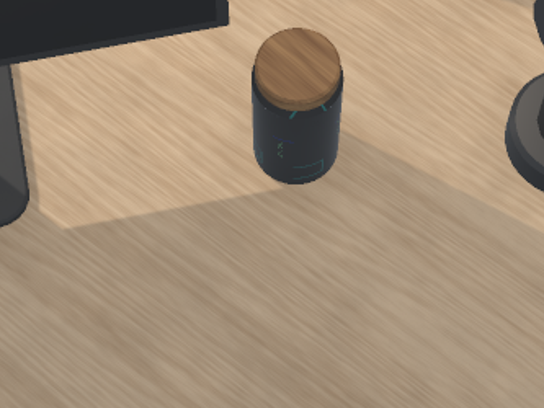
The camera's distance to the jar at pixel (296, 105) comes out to 107.4 cm.
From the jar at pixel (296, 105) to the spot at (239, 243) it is 14.8 cm.
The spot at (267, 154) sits 116.0 cm from the camera.
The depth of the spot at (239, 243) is 117.9 cm.
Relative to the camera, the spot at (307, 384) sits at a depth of 113.7 cm.
